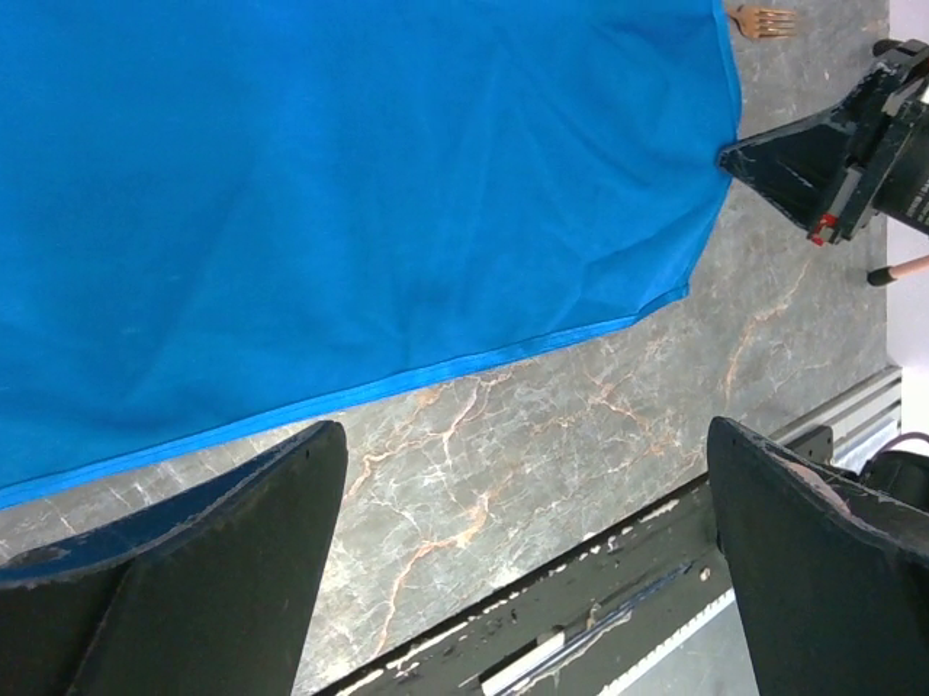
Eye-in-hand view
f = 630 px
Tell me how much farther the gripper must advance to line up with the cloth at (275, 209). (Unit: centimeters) Ignoring sideways offset, the cloth at (275, 209) is ahead of the fingertips along the gripper's pointing direction by 14.8 centimeters.
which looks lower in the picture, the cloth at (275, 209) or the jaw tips In the picture, the jaw tips appear lower than the cloth at (275, 209).
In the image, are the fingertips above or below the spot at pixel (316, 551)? In the image, the fingertips are above the spot at pixel (316, 551).
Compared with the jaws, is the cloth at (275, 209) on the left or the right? Relative to the end effector, the cloth at (275, 209) falls on the left.
